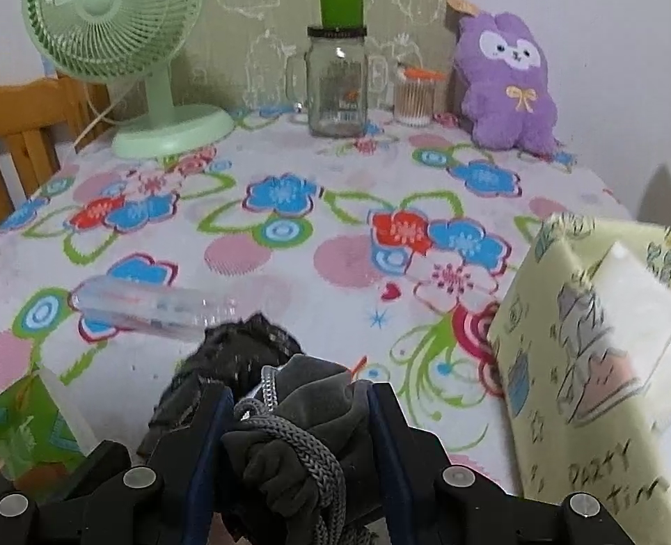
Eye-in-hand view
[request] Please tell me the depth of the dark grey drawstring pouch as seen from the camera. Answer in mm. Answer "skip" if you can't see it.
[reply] 90 mm
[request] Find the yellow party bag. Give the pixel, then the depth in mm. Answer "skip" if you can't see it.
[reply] (649, 367), 171 mm
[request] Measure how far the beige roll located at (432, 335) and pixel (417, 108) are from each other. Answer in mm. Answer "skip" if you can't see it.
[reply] skip
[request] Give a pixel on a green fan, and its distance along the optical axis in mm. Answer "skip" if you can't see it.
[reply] (120, 26), 345 mm
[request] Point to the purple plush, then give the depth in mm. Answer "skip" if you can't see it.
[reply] (507, 83), 477 mm
